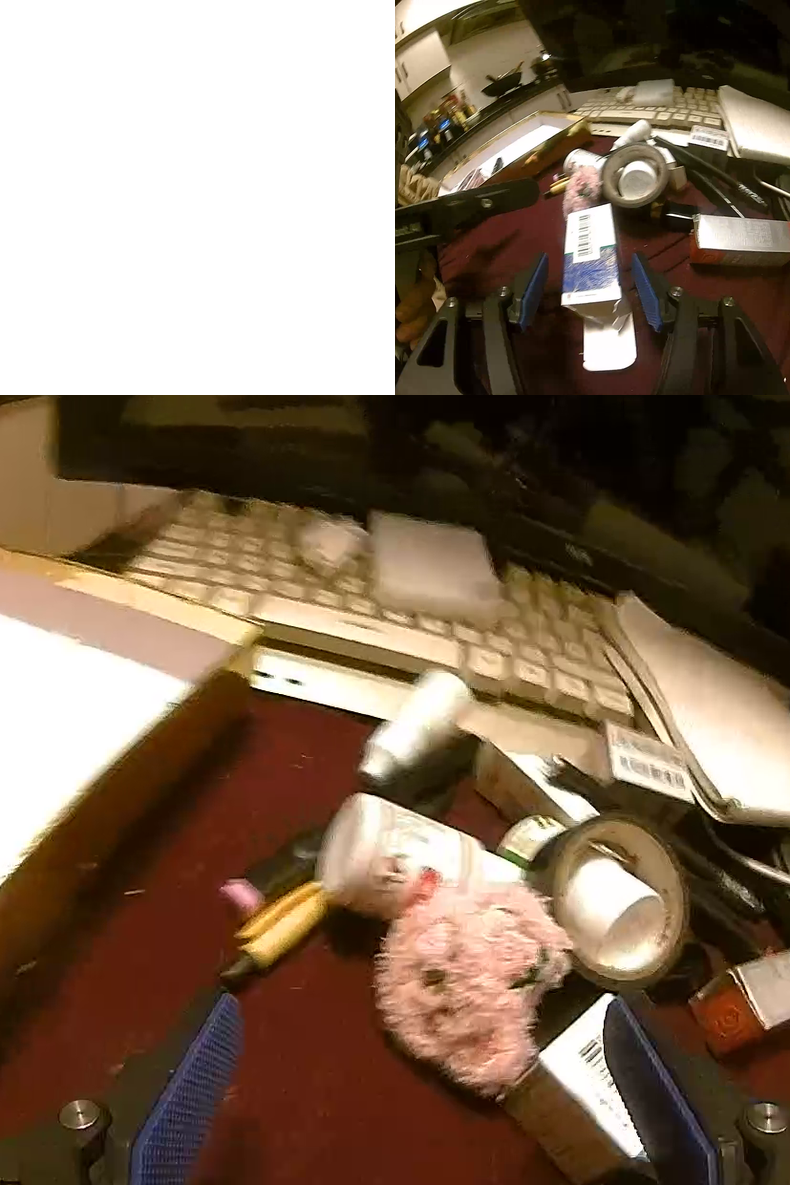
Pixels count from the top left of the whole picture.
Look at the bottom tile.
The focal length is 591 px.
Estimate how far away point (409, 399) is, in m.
0.259
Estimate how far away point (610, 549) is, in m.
0.331
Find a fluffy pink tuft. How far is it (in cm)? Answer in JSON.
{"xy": [462, 995], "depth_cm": 15.8}
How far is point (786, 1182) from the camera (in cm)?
5.8
